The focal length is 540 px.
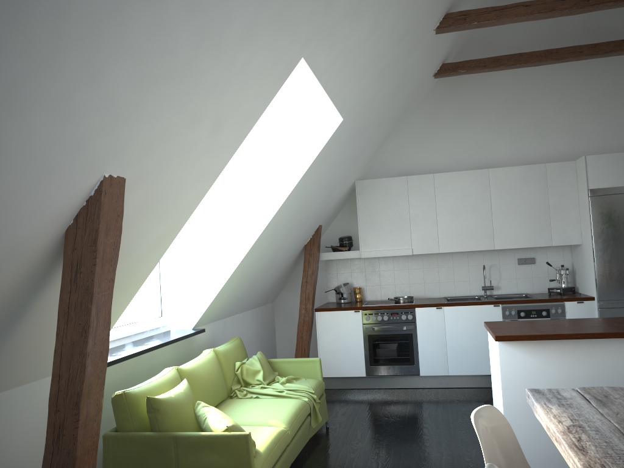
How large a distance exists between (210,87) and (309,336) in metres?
4.35

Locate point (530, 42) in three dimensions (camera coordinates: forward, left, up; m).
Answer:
(6.41, -2.59, 2.27)

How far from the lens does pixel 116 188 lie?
219 centimetres

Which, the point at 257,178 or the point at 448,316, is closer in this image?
the point at 257,178

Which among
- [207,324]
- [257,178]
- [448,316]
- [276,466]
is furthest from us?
[448,316]

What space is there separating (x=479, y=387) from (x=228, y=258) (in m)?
3.12

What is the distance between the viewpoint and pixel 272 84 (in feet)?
9.36

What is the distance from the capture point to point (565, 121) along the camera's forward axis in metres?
6.31

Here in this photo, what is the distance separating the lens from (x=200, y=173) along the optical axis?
9.23 ft

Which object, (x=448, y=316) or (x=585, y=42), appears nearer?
(x=448, y=316)

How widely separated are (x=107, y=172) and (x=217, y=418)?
5.08ft

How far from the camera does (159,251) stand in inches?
119

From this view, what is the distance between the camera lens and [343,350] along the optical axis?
19.8 feet

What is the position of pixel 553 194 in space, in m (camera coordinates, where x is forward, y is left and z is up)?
(5.87, -2.63, 0.43)

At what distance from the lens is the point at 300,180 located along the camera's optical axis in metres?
4.43

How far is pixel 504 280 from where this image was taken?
6.39 m

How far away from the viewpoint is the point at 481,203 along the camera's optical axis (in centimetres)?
603

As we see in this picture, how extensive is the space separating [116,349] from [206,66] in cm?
225

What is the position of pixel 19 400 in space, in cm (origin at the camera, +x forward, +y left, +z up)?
(264, 143, -81)

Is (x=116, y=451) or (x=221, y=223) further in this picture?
(x=221, y=223)

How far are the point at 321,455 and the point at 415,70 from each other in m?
3.66

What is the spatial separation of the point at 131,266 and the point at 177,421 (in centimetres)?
89

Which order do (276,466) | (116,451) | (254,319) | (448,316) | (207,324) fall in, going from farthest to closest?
(254,319) > (448,316) > (207,324) > (276,466) > (116,451)
